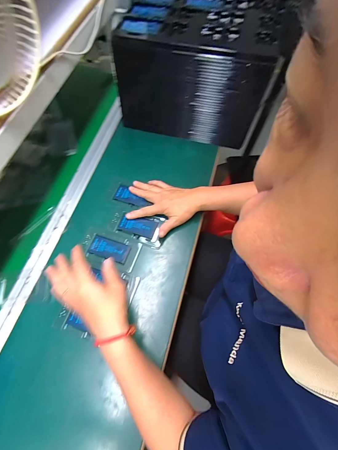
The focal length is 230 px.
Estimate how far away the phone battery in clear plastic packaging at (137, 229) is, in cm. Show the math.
Opposite edges: (116, 228), (158, 233)
Physical span ≈ 9.6 cm
Apparent span = √((158 − 116)² + (233 − 228)²) = 42 px
Distance from the camera = focal length × physical span ÷ apparent span = 230 × 9.6 ÷ 42 = 52.6 cm
